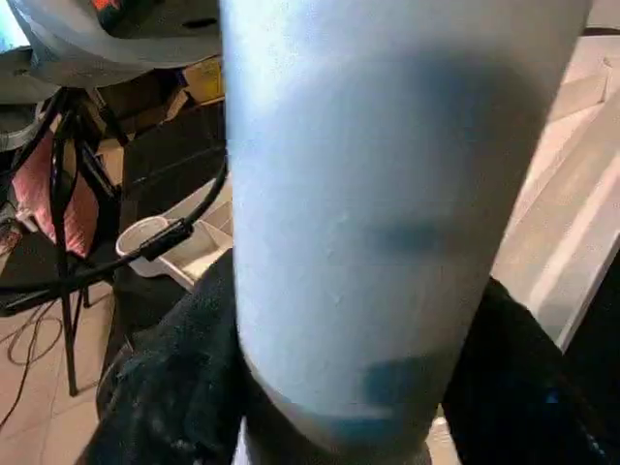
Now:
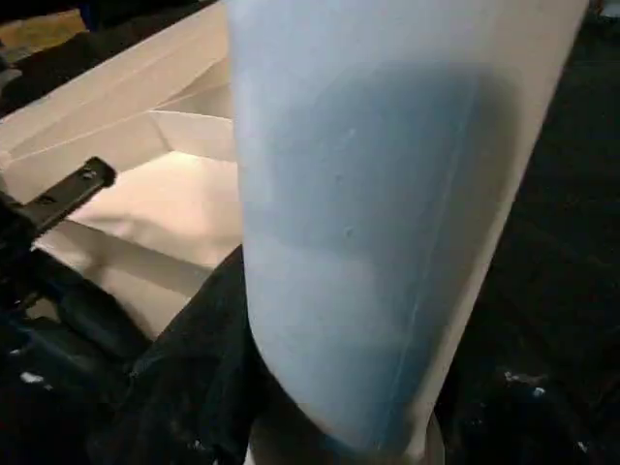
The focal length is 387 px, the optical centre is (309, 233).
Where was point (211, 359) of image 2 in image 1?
on the gripper
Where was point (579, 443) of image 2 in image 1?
on the gripper
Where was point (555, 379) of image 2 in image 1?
on the gripper
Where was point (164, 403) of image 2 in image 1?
on the gripper
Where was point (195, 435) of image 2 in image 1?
on the gripper
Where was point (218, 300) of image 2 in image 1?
on the gripper
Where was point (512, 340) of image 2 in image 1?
on the gripper
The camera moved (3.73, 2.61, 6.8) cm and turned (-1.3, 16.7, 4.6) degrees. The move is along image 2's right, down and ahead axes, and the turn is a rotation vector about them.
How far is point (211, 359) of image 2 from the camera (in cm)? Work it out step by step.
In image 1: it moves with the camera, so can't triangulate
Depth ≈ 6.5 cm
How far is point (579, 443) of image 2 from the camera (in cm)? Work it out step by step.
In image 1: it moves with the camera, so can't triangulate
Depth ≈ 5.5 cm
